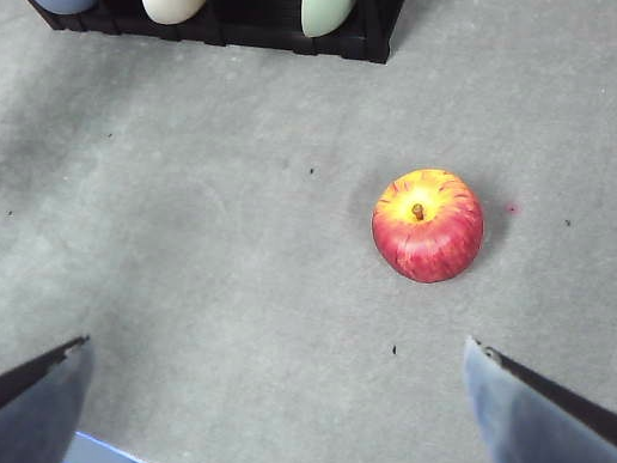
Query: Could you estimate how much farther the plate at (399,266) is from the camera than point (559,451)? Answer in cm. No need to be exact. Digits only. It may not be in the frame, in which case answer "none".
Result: none
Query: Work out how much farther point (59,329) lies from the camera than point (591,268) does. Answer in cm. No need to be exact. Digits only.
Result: 8
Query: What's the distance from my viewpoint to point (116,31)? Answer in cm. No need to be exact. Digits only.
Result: 59
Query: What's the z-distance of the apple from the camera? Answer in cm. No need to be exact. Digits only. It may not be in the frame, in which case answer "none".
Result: 34
